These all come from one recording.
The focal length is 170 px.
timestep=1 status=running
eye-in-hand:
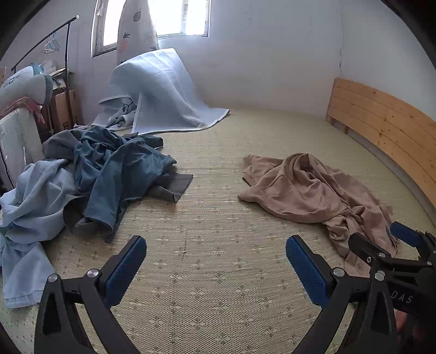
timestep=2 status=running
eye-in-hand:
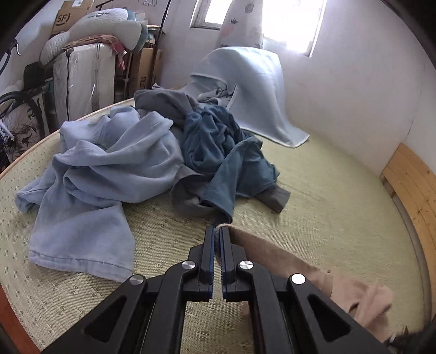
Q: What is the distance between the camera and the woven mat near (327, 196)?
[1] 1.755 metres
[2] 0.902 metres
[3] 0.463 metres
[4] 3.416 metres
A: [3] 0.463 metres
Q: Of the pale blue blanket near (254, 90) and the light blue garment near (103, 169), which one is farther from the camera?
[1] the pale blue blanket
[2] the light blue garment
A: [1] the pale blue blanket
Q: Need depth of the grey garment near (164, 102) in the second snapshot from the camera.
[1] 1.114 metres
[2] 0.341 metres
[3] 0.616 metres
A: [2] 0.341 metres
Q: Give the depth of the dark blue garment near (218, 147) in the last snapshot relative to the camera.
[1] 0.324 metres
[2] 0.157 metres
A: [1] 0.324 metres
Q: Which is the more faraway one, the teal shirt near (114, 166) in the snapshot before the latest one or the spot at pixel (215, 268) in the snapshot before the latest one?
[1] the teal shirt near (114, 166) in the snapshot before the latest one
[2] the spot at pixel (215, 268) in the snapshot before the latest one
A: [1] the teal shirt near (114, 166) in the snapshot before the latest one
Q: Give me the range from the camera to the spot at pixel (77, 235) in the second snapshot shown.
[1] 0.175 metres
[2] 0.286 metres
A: [1] 0.175 metres
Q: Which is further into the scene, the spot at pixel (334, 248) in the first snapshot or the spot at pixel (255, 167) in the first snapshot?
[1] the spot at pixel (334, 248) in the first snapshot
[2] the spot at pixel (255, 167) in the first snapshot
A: [2] the spot at pixel (255, 167) in the first snapshot
